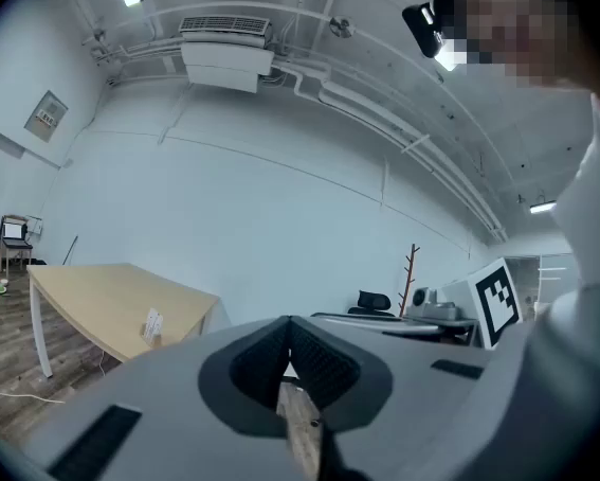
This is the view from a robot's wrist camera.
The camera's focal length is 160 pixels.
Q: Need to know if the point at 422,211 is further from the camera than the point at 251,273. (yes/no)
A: yes
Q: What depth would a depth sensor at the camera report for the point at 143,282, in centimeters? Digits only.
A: 83
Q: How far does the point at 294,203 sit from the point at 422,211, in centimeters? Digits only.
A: 178
